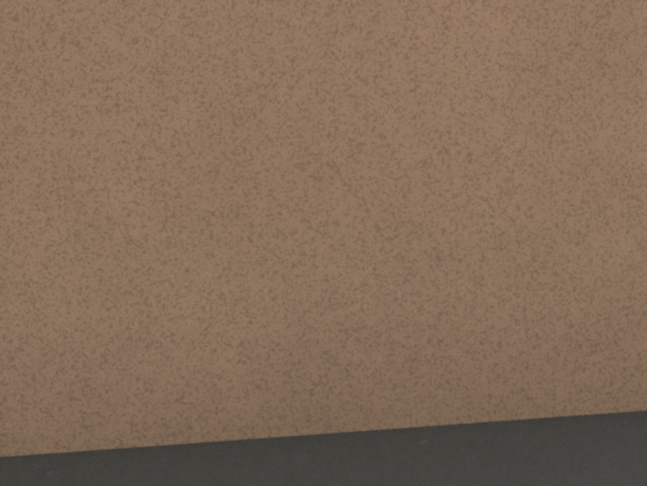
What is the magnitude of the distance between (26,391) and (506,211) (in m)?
0.171

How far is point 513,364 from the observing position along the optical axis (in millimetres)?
726

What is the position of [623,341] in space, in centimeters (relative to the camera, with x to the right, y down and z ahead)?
(10.4, 3.4, 73.0)

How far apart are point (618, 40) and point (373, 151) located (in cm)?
8.9

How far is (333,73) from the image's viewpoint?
0.688 metres

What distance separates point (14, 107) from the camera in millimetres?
674

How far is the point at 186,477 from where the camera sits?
0.687 m

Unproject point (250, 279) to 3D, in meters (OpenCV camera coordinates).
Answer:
(-0.024, 0.012, 0.703)

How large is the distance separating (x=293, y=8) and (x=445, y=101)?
0.196ft

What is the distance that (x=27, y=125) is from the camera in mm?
676

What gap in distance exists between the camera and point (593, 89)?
0.703m

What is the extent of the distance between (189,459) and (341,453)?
0.051 meters

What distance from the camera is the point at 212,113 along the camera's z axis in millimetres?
685

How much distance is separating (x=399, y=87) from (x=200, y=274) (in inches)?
3.55

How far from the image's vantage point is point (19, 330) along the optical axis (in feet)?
2.280

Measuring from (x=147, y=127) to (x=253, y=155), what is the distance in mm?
36

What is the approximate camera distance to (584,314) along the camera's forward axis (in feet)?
2.378

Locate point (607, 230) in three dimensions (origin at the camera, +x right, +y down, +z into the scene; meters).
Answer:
(0.097, -0.004, 0.718)
